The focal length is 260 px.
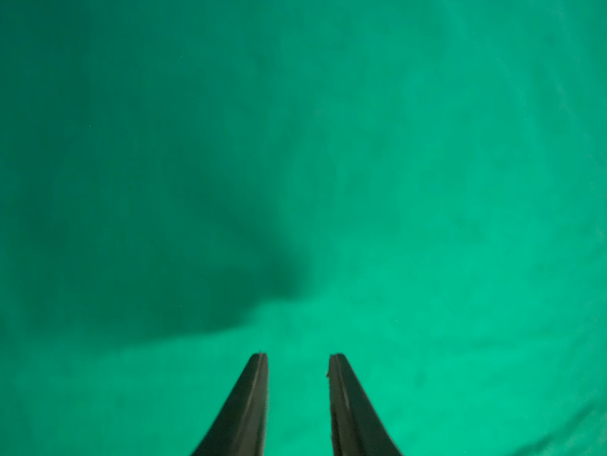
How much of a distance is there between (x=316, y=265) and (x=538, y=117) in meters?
0.15

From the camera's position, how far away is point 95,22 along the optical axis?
0.239 ft

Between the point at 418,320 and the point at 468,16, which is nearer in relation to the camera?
the point at 468,16

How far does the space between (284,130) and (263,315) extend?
0.07m

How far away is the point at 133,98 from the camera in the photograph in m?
0.08

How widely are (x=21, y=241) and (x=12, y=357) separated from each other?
0.04 meters

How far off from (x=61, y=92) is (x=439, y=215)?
157mm

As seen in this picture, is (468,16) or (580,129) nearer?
(468,16)

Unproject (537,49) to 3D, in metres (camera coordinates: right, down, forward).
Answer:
(0.122, -0.087, 0.132)

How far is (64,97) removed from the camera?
7.4cm

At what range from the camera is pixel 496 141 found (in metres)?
0.14

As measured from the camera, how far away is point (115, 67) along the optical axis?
77 millimetres

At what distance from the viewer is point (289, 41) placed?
91 millimetres

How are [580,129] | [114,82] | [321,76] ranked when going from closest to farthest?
[114,82], [321,76], [580,129]

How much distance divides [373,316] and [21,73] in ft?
0.51

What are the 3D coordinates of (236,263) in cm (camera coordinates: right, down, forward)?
(-2.7, 1.3, 10.3)

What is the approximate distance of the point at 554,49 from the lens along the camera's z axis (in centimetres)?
13.6

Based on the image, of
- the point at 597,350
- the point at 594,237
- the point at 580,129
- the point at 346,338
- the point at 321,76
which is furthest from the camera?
the point at 597,350

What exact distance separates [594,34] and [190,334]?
257 mm

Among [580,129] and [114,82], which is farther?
[580,129]

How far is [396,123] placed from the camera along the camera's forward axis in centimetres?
11.3

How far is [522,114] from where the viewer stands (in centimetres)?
13.7

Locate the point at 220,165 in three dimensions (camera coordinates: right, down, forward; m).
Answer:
(-0.031, -0.022, 0.093)
